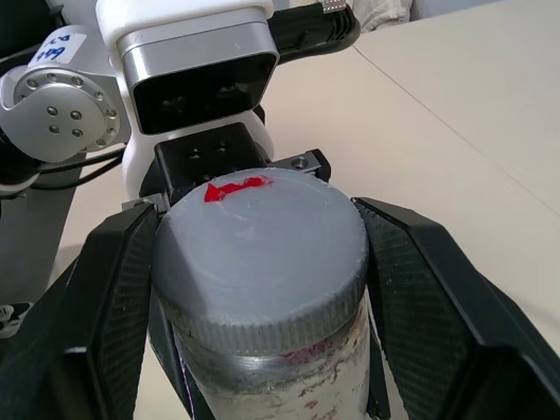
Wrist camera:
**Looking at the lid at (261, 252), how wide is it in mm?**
44 mm

